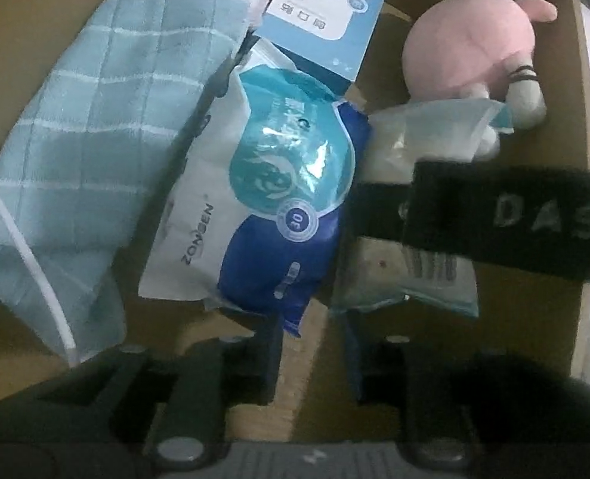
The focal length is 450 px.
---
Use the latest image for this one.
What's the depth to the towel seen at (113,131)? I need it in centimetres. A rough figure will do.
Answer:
About 19 centimeters.
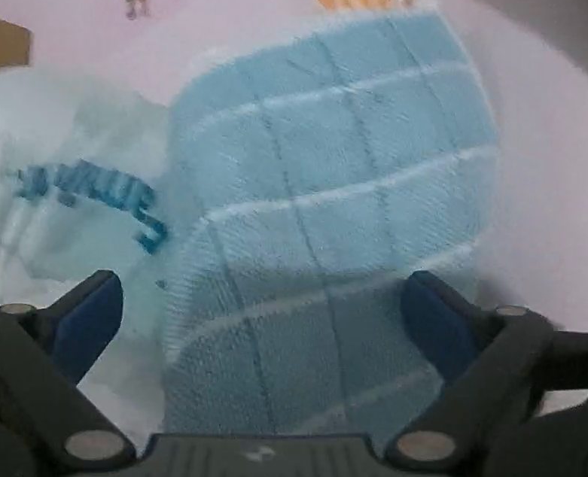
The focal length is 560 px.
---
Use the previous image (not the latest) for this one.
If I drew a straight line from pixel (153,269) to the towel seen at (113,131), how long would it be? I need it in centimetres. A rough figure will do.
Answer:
About 7 centimeters.
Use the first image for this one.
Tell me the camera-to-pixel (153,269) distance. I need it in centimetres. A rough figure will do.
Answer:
About 19 centimeters.
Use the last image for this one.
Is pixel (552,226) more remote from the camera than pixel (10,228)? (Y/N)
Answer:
N.
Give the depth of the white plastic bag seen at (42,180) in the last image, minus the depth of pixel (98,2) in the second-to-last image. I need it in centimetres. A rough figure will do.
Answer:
4 centimeters.
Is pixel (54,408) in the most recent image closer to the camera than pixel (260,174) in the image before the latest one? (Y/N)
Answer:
Y.
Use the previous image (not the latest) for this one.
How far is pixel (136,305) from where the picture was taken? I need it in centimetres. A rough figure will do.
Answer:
About 21 centimeters.
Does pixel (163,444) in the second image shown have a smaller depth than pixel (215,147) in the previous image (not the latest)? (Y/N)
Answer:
Y.
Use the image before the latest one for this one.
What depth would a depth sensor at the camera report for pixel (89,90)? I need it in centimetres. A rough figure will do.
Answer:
About 19 centimeters.
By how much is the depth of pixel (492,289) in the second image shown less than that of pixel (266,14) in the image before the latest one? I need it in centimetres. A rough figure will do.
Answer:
5 centimeters.
